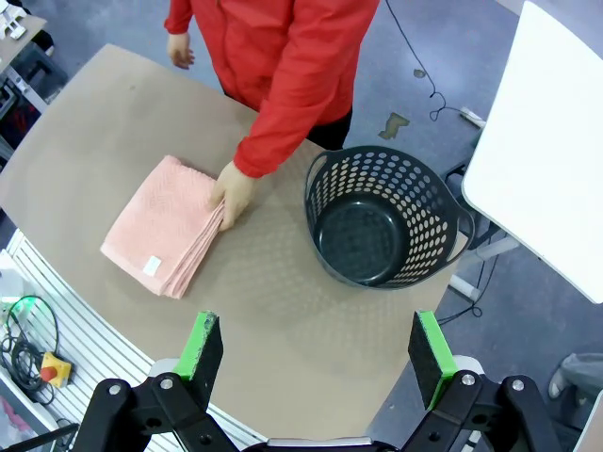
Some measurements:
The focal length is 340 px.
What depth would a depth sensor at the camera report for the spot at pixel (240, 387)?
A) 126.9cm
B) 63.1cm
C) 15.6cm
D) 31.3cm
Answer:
B)
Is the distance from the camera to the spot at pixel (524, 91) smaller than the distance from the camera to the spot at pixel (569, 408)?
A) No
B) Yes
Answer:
B)
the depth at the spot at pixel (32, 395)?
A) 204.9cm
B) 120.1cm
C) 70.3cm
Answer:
C)
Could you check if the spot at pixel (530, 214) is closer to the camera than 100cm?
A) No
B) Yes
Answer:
B)
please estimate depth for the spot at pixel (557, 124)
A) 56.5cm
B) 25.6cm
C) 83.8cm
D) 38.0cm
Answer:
C)
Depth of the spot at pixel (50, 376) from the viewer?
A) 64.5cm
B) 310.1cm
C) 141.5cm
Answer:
A)
